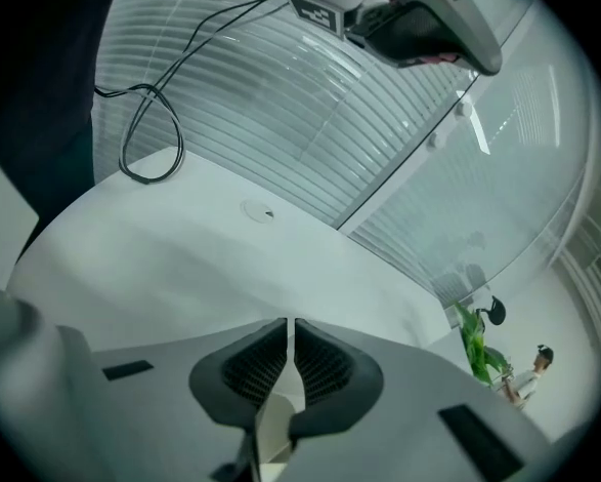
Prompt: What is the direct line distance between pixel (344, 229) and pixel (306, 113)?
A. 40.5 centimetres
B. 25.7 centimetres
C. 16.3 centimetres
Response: B

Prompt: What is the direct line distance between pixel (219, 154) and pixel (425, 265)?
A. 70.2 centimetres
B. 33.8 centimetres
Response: A

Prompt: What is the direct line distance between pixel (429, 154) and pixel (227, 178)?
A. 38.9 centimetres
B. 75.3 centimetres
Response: A

